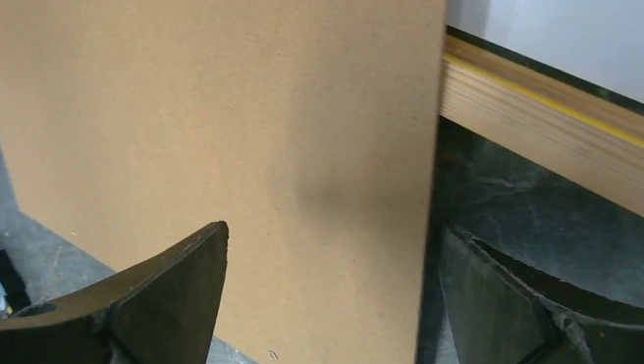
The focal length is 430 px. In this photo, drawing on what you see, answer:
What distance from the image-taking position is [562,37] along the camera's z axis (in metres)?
0.11

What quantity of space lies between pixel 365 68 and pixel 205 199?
0.375ft

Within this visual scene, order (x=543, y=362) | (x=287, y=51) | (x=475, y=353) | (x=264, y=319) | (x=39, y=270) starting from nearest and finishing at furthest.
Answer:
(x=543, y=362), (x=475, y=353), (x=287, y=51), (x=264, y=319), (x=39, y=270)

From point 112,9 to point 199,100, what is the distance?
7.5 cm

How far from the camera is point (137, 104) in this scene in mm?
229

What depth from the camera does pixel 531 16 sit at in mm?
115

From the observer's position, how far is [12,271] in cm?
45.6

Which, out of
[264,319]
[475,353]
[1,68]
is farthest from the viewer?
[1,68]

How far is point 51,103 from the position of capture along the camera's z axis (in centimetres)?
29.4

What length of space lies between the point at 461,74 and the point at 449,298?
0.07 m

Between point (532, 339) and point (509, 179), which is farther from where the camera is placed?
point (509, 179)

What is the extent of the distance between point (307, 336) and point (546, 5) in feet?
0.53

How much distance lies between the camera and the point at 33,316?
7.0cm

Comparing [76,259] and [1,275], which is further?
[1,275]

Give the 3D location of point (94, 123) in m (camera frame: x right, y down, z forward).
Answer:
(-0.139, -0.036, 0.264)

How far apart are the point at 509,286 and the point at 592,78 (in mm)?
63

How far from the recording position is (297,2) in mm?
149

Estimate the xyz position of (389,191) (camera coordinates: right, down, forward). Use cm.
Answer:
(2.4, 0.3, 14.7)

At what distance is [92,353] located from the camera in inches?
2.69

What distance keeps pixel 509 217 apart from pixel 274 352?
0.14 meters

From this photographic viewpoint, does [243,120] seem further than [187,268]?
Yes

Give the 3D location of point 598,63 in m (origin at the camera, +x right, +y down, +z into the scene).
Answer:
(0.072, -0.031, 0.107)

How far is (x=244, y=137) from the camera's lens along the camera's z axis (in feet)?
0.60
